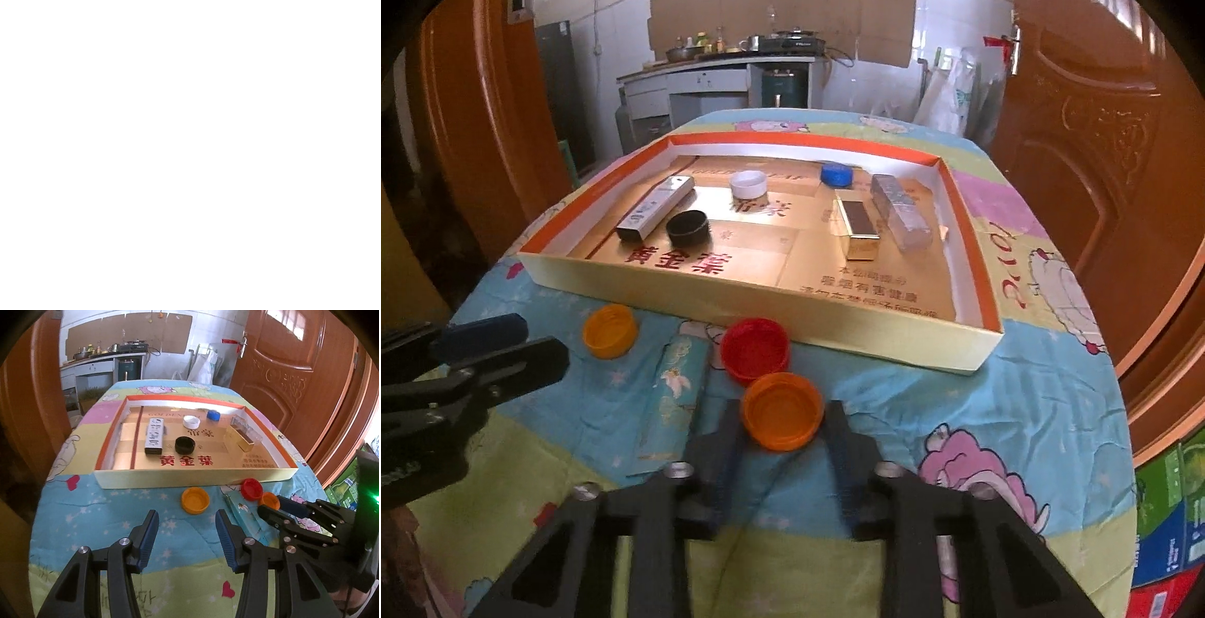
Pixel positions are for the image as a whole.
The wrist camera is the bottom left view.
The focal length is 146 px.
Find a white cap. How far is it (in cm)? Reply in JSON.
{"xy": [191, 422], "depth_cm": 24.6}
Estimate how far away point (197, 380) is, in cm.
123.9
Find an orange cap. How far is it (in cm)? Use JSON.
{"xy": [270, 500], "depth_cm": 16.9}
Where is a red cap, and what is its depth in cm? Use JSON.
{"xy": [252, 488], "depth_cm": 17.9}
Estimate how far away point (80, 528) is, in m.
0.113
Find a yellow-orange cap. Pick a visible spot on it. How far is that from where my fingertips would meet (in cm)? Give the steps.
Where the fingertips would meet: at (188, 513), depth ≈ 13.1 cm
Yellow-orange cap: at (195, 500), depth ≈ 15.7 cm
Forward = object depth - fingertip depth = 15.7 - 13.1 = 2.6 cm
Right of the fingertips ≈ 0.8 cm
Down from the fingertips ≈ -0.8 cm
Total distance = √(forward² + right² + down²) = √(2.6² + 0.8² + (-0.8)²) = 2.8 cm
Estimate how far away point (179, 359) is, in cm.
152.1
